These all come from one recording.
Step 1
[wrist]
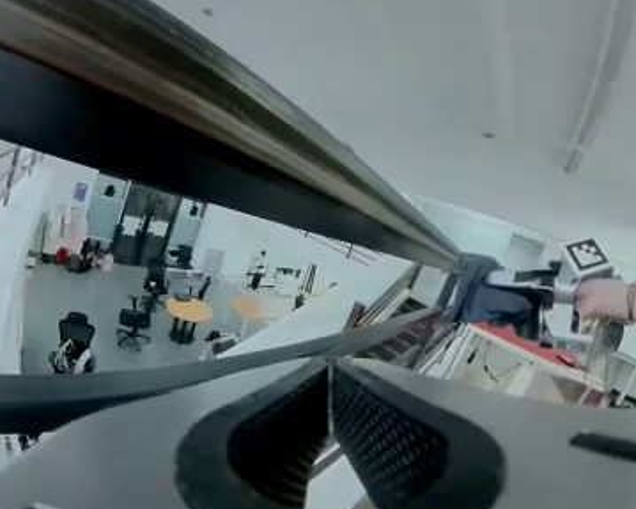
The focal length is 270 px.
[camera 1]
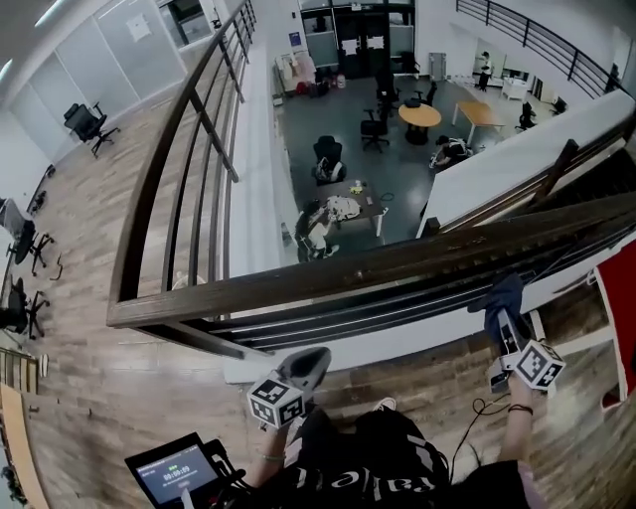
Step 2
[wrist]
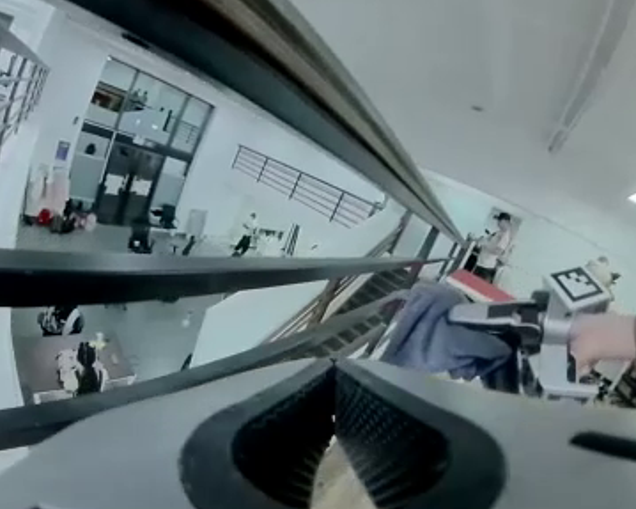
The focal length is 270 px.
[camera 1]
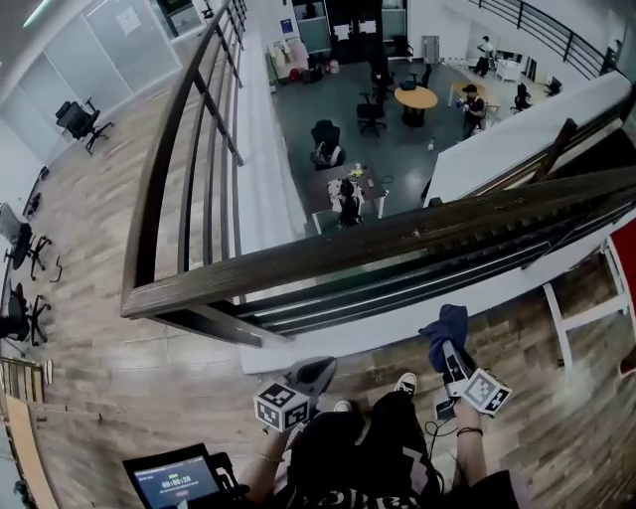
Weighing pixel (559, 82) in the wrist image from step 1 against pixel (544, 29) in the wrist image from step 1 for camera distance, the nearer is pixel (544, 29) in the wrist image from step 1.
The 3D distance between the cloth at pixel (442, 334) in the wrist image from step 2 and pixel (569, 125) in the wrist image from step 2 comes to 17.1 feet.
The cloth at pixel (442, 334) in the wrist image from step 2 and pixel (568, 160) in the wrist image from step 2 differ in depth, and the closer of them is the cloth at pixel (442, 334) in the wrist image from step 2.
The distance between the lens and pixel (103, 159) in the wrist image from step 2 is 20.0 feet.
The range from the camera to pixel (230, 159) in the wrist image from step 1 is 0.5 feet.
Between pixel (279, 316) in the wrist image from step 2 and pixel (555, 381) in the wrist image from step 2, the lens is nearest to pixel (555, 381) in the wrist image from step 2.
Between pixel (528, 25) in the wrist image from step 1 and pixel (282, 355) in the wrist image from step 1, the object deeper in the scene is pixel (528, 25) in the wrist image from step 1.
